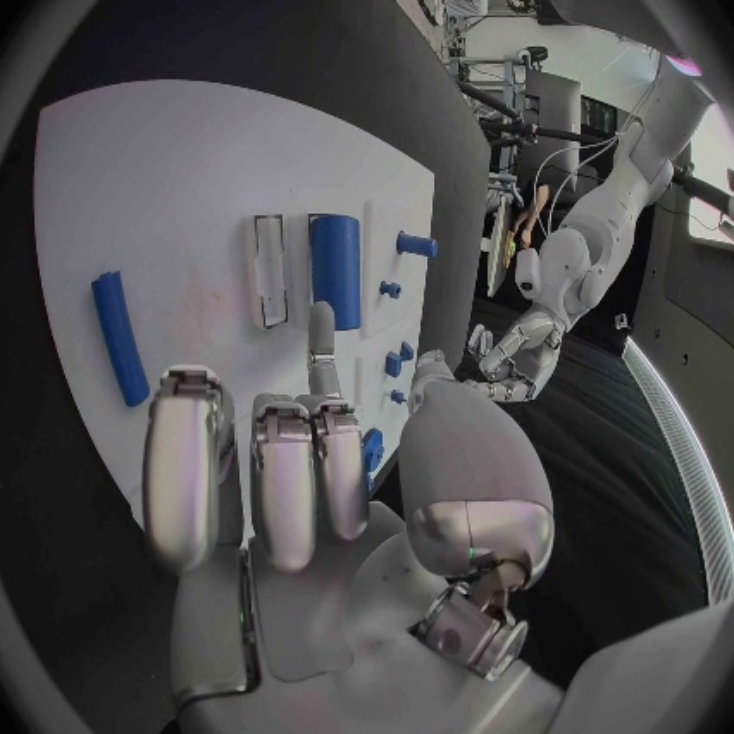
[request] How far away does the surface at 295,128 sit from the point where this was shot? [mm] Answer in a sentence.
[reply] The surface at 295,128 has a depth from the camera of 118 mm.
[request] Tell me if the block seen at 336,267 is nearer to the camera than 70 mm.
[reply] No
